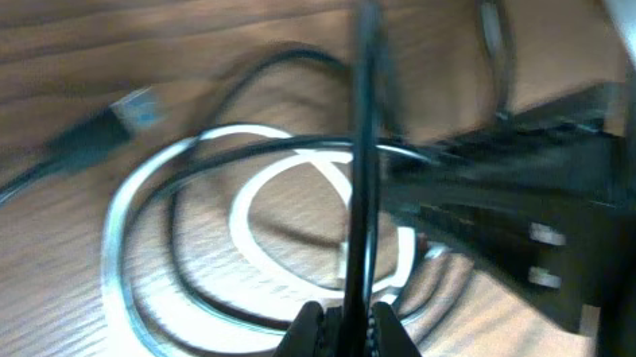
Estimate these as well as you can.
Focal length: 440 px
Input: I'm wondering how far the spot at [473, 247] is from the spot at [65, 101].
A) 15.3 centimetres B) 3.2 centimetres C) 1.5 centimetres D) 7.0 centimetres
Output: A)
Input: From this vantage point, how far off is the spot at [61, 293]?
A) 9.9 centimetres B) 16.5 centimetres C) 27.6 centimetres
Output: B)
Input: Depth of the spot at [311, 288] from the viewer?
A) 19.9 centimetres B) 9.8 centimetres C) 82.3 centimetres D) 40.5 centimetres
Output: A)
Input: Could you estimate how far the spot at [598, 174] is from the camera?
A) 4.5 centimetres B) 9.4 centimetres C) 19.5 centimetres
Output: B)
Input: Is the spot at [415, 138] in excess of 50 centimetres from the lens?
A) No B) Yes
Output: A)
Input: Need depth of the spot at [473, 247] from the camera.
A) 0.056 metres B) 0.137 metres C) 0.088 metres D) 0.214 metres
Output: B)
